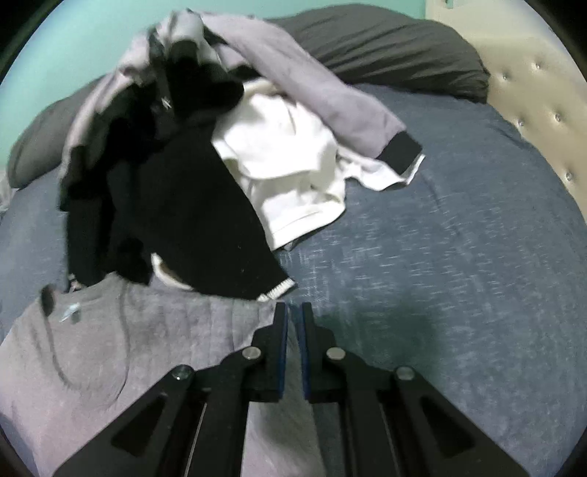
Tell me the distance from the viewpoint to the surface at (x=155, y=352). Give it in inches. Reply in plain English. The surface at (x=155, y=352) appears at a camera distance of 5.1 in.
Can you tell if the surface at (x=225, y=327) is closer to the camera than the blue bed @ (x=459, y=239)? yes
How much farther off is the surface at (x=391, y=76) than the surface at (x=250, y=249)? Give it in inches. Reply in plain English. From the viewpoint, the surface at (x=391, y=76) is farther than the surface at (x=250, y=249) by approximately 7.2 in.
How far is the surface at (x=143, y=307) from where the picture was taken? Give it in inches. Reply in plain English. As far as I can tell, the surface at (x=143, y=307) is 5.4 in from the camera.
Between the surface at (x=136, y=199) and the surface at (x=351, y=374), what's closest to the camera? Reply in plain English. Of the surface at (x=136, y=199) and the surface at (x=351, y=374), nearest the camera position is the surface at (x=351, y=374).
